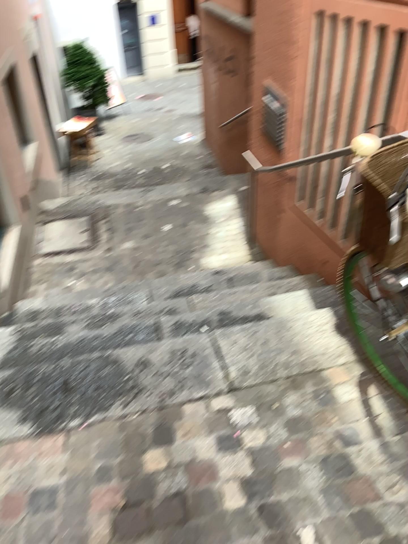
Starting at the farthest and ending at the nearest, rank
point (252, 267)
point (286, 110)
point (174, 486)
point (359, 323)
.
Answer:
point (252, 267) → point (286, 110) → point (359, 323) → point (174, 486)

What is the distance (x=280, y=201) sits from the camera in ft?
11.4

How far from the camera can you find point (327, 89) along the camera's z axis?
8.28 feet

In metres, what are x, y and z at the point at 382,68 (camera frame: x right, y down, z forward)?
(0.82, -0.91, 2.07)

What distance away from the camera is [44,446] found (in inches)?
67.8

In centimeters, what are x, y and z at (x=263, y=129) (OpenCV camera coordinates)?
(44, -100, 332)

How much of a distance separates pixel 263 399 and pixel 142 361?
0.59 meters

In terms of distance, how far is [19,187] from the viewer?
4258 mm

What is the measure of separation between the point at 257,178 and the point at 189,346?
183 centimetres

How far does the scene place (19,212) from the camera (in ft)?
13.0

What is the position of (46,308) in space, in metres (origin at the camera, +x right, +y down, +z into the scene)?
(-1.11, 0.30, 3.20)

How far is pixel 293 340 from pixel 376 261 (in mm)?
895

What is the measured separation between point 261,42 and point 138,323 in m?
2.43

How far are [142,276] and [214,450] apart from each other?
94.2 inches

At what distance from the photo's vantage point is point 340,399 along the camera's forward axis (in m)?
1.82

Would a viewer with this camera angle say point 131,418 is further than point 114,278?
No

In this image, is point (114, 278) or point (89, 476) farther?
point (114, 278)

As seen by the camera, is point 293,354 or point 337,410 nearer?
point 337,410

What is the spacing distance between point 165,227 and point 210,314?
7.39ft

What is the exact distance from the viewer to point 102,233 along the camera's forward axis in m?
4.66

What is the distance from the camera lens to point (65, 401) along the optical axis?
190 centimetres

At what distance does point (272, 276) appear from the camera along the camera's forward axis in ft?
10.9

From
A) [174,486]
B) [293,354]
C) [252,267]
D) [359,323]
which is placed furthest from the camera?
[252,267]
